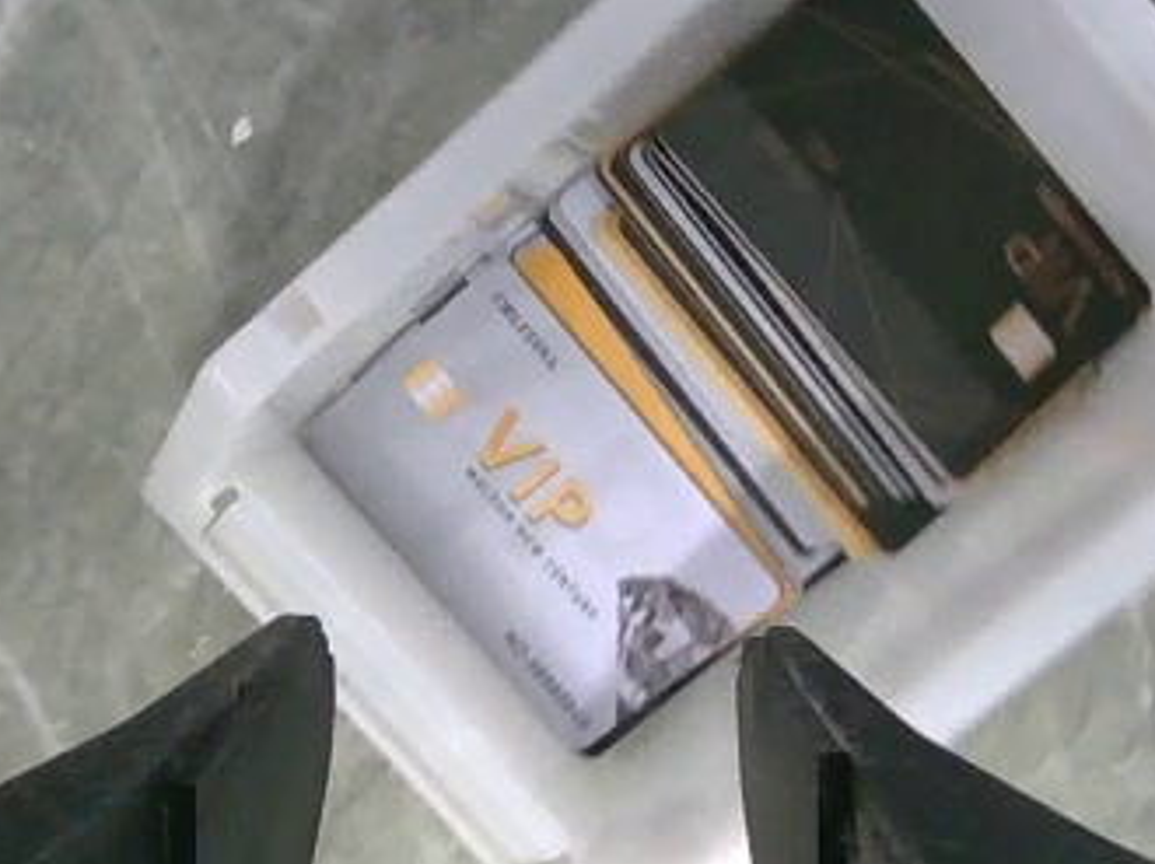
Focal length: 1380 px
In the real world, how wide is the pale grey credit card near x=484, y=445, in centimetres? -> 5.4 centimetres
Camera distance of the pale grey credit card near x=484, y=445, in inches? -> 10.6 inches
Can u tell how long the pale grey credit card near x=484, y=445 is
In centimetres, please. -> 8.7 centimetres
